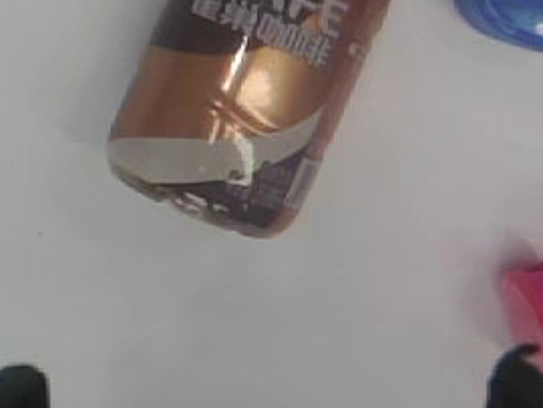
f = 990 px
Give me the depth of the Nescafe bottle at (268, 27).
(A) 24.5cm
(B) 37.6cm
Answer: (A)
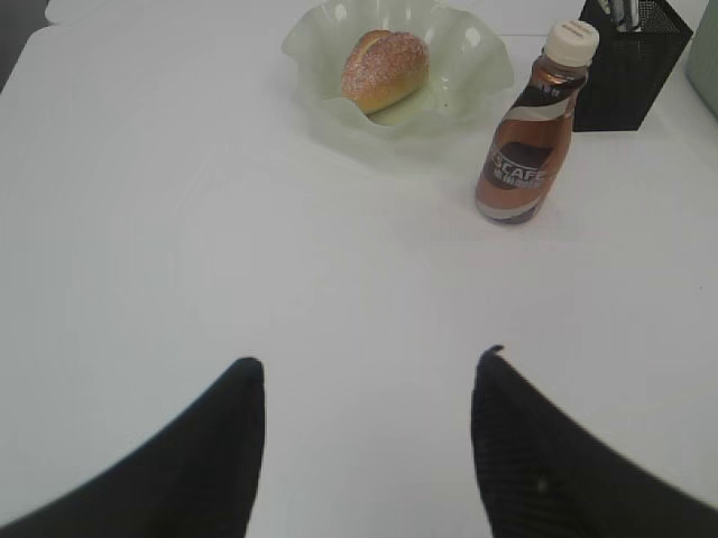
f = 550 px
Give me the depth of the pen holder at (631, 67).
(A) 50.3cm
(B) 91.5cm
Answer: (A)
